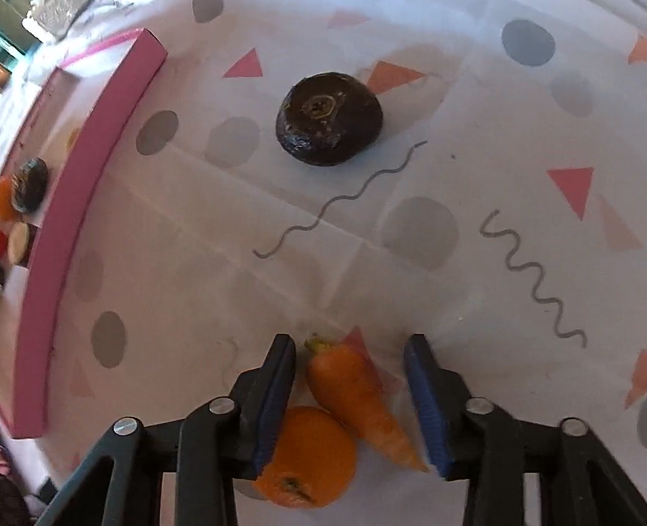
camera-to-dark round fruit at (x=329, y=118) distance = 12.1 cm
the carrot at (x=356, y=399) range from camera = 10.3 cm
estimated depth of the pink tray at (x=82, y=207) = 16.7 cm
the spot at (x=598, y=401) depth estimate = 9.2 cm
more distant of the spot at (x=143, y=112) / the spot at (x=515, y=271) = the spot at (x=143, y=112)
